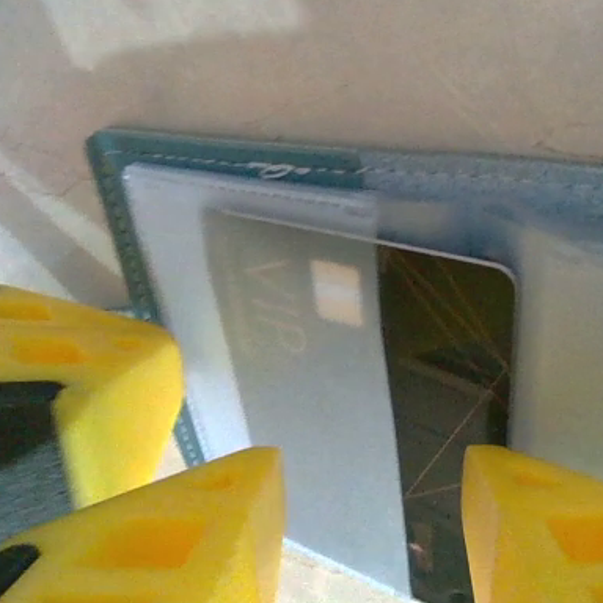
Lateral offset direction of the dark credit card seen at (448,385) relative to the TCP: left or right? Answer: right
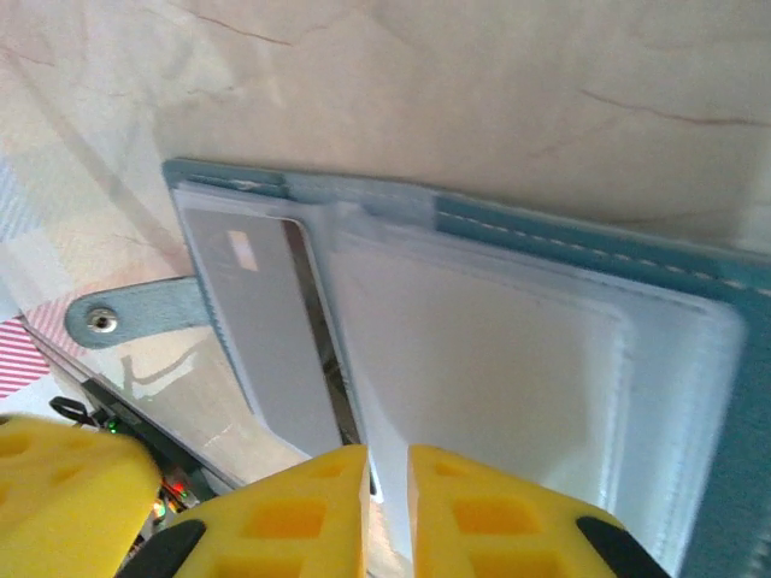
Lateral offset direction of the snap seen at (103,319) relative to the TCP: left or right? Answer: left
